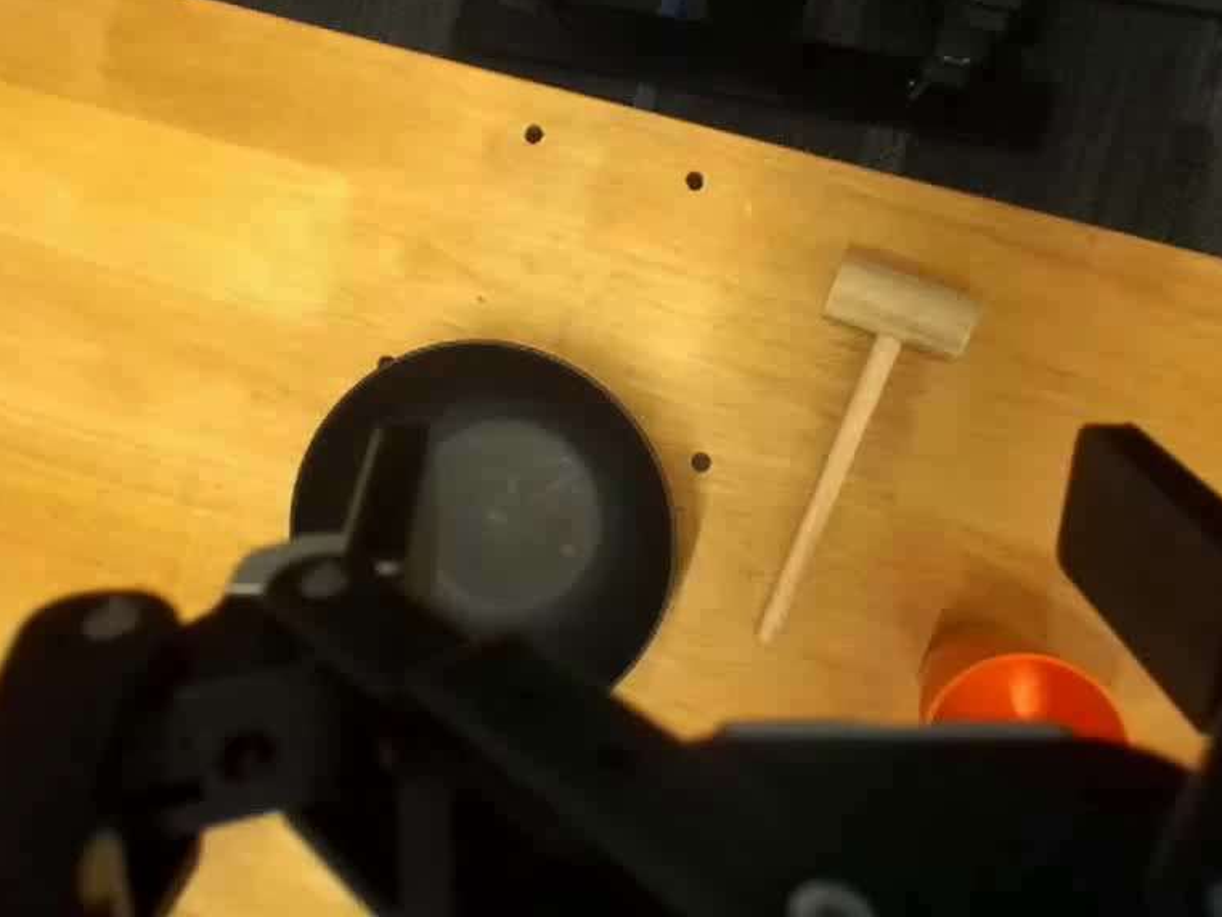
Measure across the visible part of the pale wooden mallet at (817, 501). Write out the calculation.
Physical span ≈ 18.0 cm
Opposite edges: (759, 637), (916, 276)
Span in the image = √((916 − 759)² + (637 − 276)²) = 394 px
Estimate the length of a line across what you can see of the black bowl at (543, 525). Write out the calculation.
Physical span ≈ 17.2 cm
Opposite edges: (341, 400), (671, 582)
Span in the image = √((671 − 341)² + (582 − 400)²) = 377 px
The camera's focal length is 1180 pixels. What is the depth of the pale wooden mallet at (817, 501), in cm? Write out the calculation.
Depth = focal length × physical span ÷ span in the image = 1180 × 18.0 ÷ 394 = 53.9 cm
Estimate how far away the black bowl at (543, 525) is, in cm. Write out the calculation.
Depth = focal length × physical span ÷ span in the image = 1180 × 17.2 ÷ 377 = 53.8 cm
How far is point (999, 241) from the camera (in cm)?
52.8
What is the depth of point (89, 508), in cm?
62.0
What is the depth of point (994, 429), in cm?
52.7
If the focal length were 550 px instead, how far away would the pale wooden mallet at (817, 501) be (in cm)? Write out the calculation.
Depth = focal length × physical span ÷ span in the image = 550 × 18.0 ÷ 394 = 25.1 cm
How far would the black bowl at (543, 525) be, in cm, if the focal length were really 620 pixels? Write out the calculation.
Depth = focal length × physical span ÷ span in the image = 620 × 17.2 ÷ 377 = 28.3 cm
